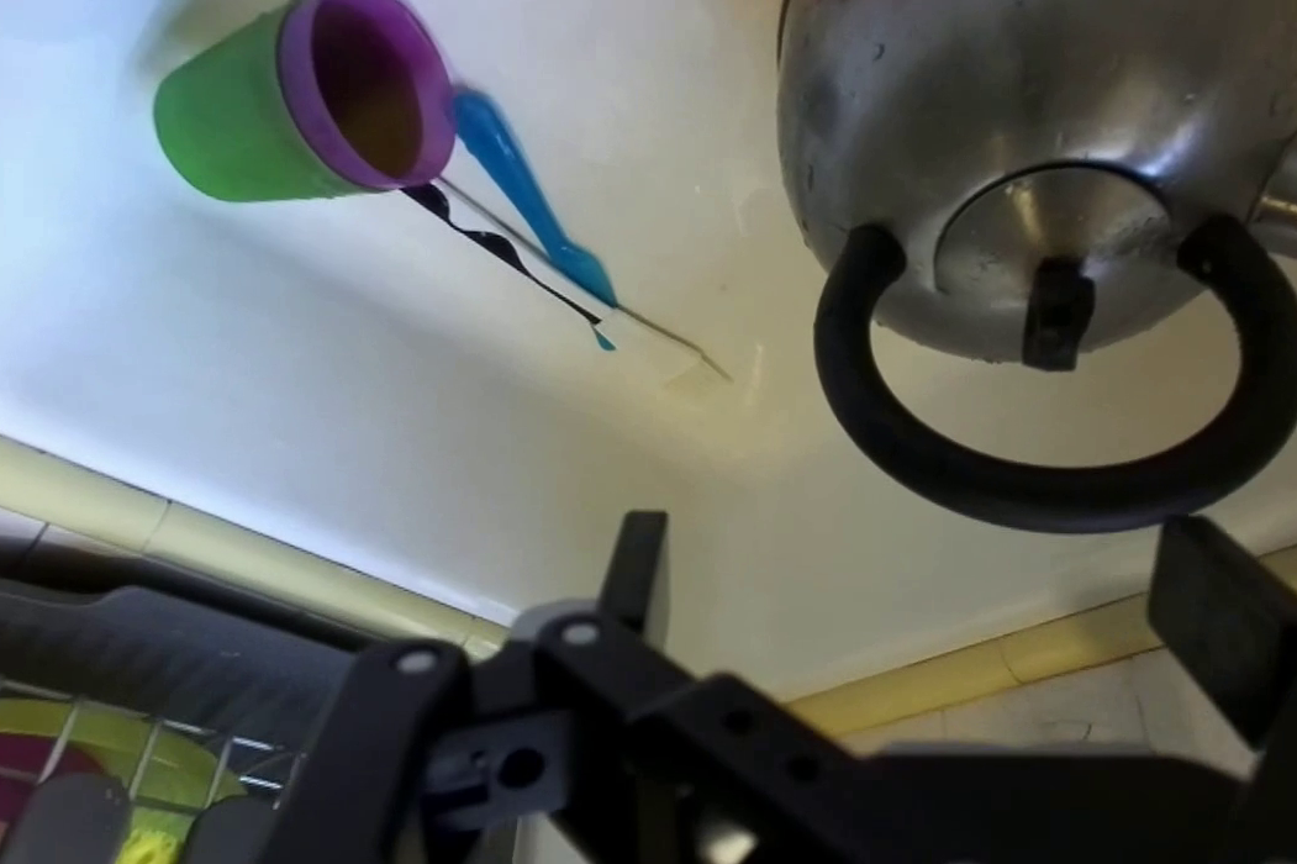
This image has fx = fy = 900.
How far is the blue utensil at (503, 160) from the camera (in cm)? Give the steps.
Actual span ≈ 12.7 cm
Edges: (455, 87), (592, 295)
Span in pixels = √((592 - 455)² + (295 - 87)²) = 249 px
Distance = focal length · actual span / span in pixels = 900 · 12.7 / 249 = 45.9 cm
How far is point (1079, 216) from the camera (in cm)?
27.2
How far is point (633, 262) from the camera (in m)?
0.480
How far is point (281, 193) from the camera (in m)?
0.374
